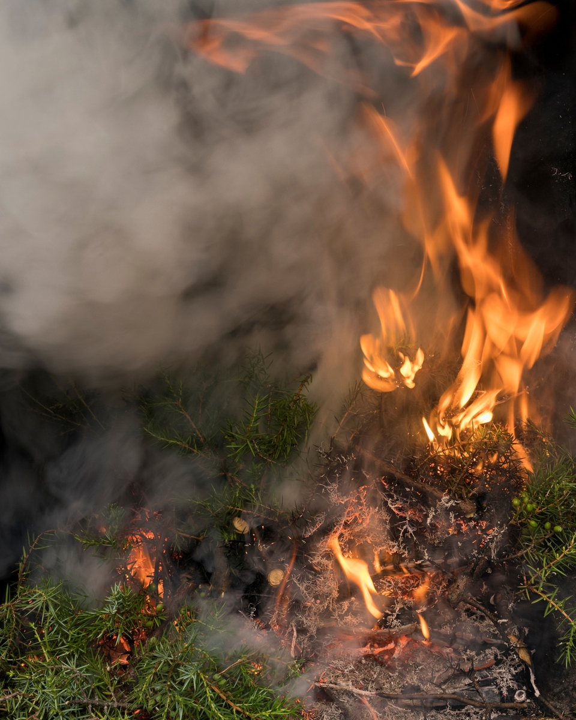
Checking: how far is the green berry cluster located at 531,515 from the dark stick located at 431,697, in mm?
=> Estimated: 130 millimetres.
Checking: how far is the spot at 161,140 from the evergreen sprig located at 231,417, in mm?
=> Estimated: 189 millimetres.
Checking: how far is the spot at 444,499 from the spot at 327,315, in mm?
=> Estimated: 191 millimetres.
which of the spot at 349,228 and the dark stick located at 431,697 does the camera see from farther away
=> Looks like the spot at 349,228.
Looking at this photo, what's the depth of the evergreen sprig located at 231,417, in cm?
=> Looks like 39.6 centimetres.
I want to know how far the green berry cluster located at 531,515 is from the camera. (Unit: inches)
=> Close to 14.1 inches.
